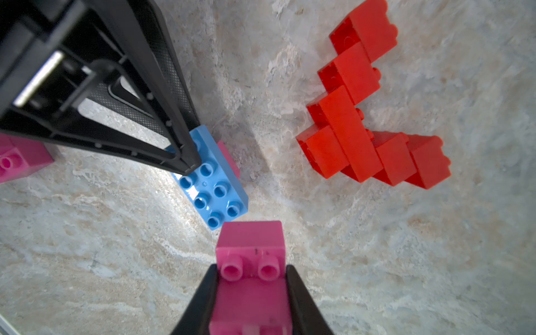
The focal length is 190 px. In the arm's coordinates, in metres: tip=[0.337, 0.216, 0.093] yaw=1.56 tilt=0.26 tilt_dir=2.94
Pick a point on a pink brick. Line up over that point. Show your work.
Pink brick: pixel (251, 240)
Spot straight below the gripper: (257, 275)
Offset right in the picture ≈ -0.003 m
Offset up in the picture ≈ 0.020 m
Picture right, in the arm's axes = (cos(yaw), sin(yaw)) = (cos(1.56), sin(1.56)) = (0.011, 1.000)
Picture up, in the arm's axes = (-sin(yaw), cos(yaw)) = (-1.000, 0.011)
Move = offset right × picture right + offset up × picture up = -0.003 × (0.011, 1.000) + 0.020 × (-1.000, 0.011) = (-0.020, -0.003) m
New position = tip + move = (0.337, 0.216) + (-0.020, -0.003) = (0.317, 0.213) m
Distance to move = √((-0.020)² + (-0.003)²) = 0.02022 m
Already lined up (within 0.02 m)? 0.02022 ≥ 0.02, so no
